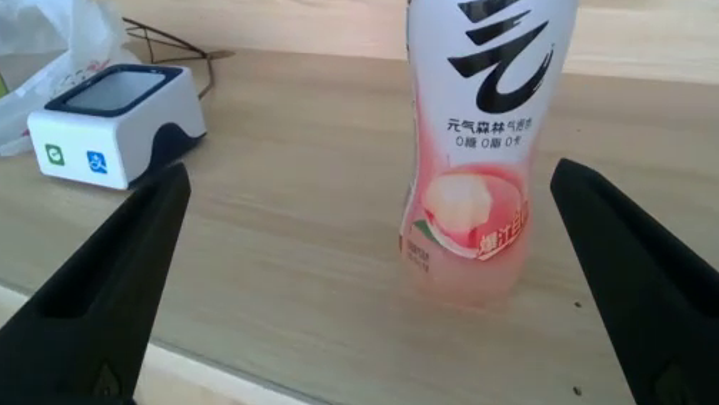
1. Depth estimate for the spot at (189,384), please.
Roughly 23.3 centimetres from the viewpoint.
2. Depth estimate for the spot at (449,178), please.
Roughly 20.1 centimetres from the viewpoint.
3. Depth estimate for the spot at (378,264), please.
Roughly 27.7 centimetres from the viewpoint.
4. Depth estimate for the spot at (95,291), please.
Roughly 8.0 centimetres from the viewpoint.
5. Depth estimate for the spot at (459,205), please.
Roughly 20.3 centimetres from the viewpoint.
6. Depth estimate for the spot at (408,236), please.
Roughly 23.1 centimetres from the viewpoint.
